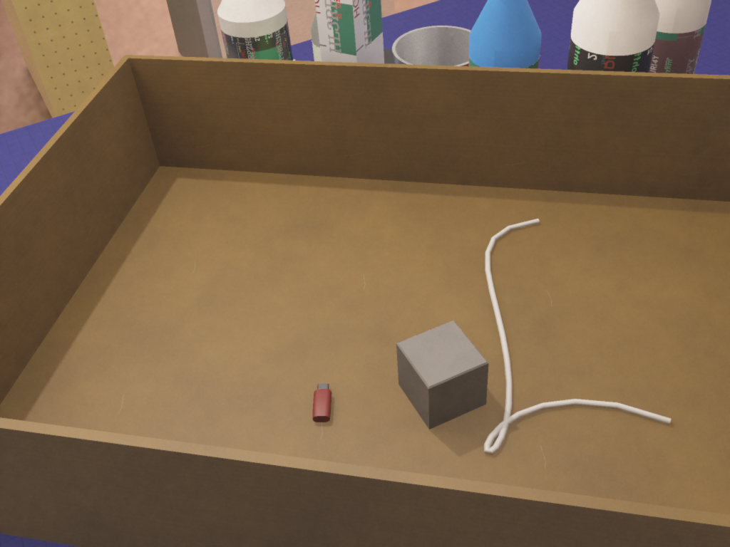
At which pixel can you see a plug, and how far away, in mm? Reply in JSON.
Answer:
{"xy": [321, 403], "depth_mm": 539}

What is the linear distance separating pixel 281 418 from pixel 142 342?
138 millimetres

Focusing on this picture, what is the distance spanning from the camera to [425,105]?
0.678 m

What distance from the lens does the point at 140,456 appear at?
395 mm

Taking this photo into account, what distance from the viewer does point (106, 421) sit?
550 mm

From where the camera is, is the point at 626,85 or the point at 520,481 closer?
the point at 520,481

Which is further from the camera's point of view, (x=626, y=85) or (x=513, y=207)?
(x=513, y=207)

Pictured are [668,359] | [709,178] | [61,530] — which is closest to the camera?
[61,530]

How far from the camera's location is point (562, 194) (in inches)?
27.80

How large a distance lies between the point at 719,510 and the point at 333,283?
32.1 cm

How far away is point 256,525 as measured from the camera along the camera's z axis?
1.379ft

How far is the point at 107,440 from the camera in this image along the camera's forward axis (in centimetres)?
39.3

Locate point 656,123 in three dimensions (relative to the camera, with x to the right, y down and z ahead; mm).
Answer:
(240, -124, 647)

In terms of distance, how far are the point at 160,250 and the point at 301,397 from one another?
0.709ft

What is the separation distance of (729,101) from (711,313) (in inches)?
6.76

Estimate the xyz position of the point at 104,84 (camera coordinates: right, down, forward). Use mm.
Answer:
(-223, -162, 671)

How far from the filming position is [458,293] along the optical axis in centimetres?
62.2

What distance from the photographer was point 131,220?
28.37 inches
